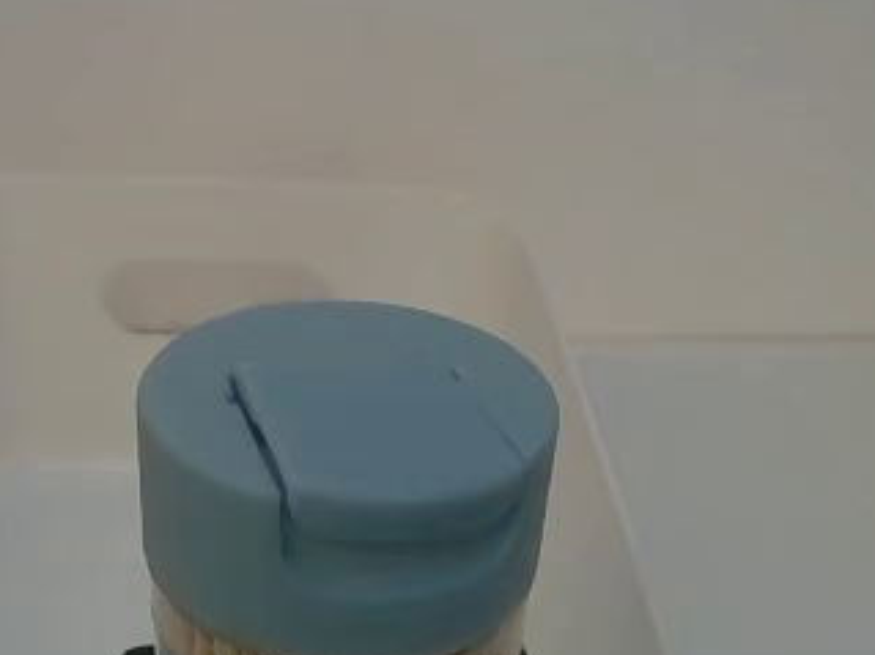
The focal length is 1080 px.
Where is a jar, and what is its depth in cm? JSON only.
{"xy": [341, 453], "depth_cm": 10.2}
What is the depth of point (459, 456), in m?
0.103
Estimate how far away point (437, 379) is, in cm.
11.6
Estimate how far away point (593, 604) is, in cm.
23.6
